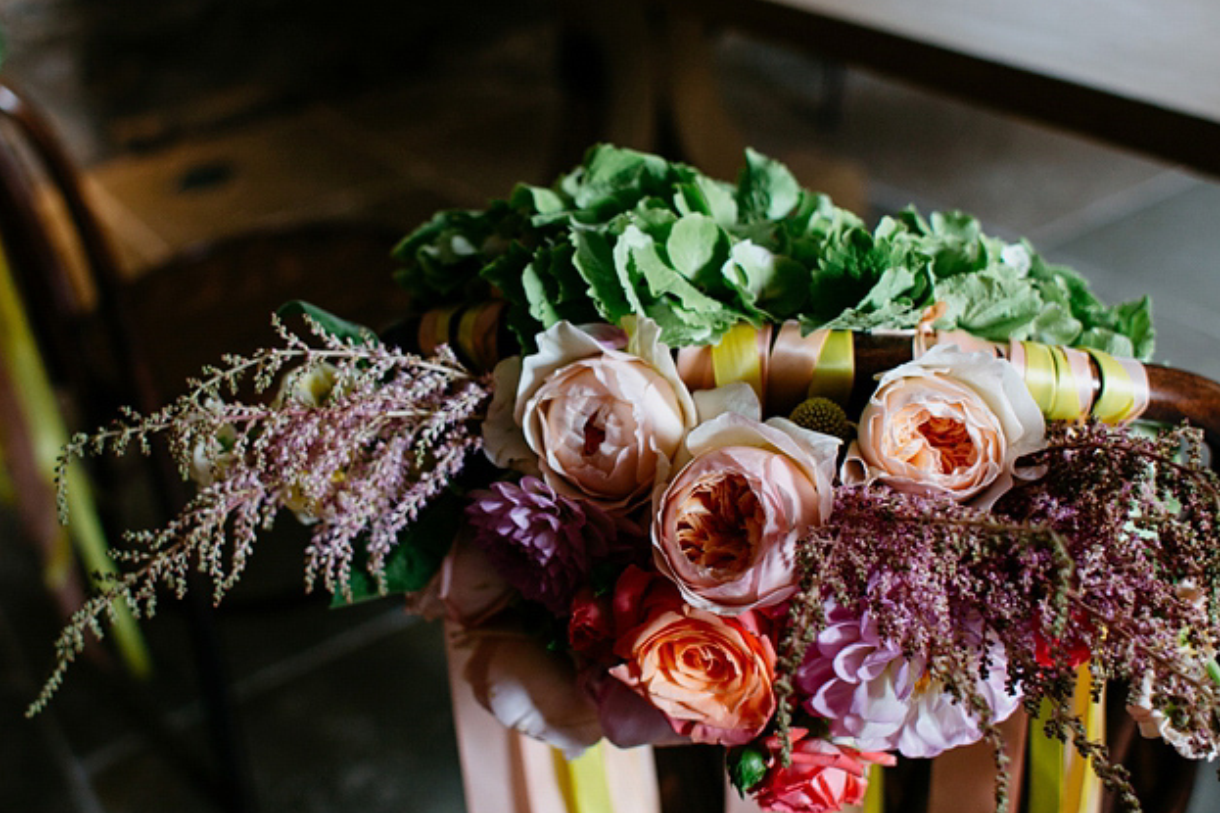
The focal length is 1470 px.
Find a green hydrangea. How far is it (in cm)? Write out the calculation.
Location: (745, 259)
Endpoints: (410, 236), (1144, 300)
Apparent size = sqrt((1144 - 410)^2 + (300 - 236)^2) = 737 px
True size ≈ 28.4 cm
Depth = focal length * true size / apparent size = 1470 * 28.4 / 737 = 56.6 cm
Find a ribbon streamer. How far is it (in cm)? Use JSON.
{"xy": [0, 361], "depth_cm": 109.7}
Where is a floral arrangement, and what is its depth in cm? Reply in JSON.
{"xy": [747, 492], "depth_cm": 50.6}
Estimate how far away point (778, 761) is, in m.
0.509
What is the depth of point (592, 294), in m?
0.538
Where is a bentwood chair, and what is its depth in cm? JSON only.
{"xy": [149, 326], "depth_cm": 112.2}
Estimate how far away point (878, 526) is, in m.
0.492
